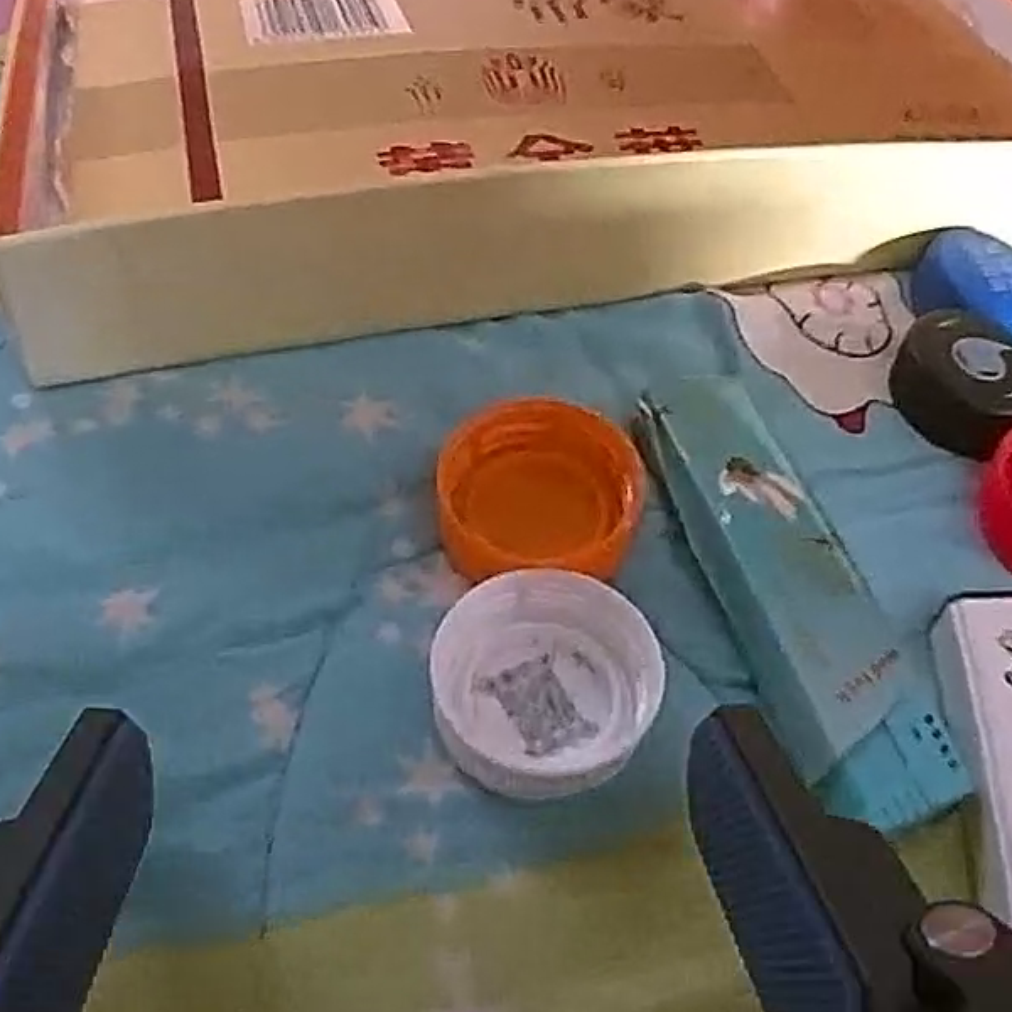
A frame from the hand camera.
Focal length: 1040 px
Q: Which side of the black cap near (965, 376) would I tap, left or right as seen in the image, to move it farther from the orange cap near (537, 483)? Format: JSON
A: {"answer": "left"}
Q: Which side of the black cap near (965, 376), right or left in the image, would need padding to protect it from a sideways knock against the orange cap near (537, 483)? Format: JSON
A: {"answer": "left"}
Q: Splitting the picture with one vertical line so the blue cap near (984, 284) and the white cap near (549, 677) land on different sides, which side gets the white cap near (549, 677): left or right? Format: JSON
A: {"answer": "left"}
Q: If a vertical crop line were drawn between the blue cap near (984, 284) and the white cap near (549, 677), which side, right or left, should you keep to retain the blue cap near (984, 284)? Format: JSON
A: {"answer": "right"}
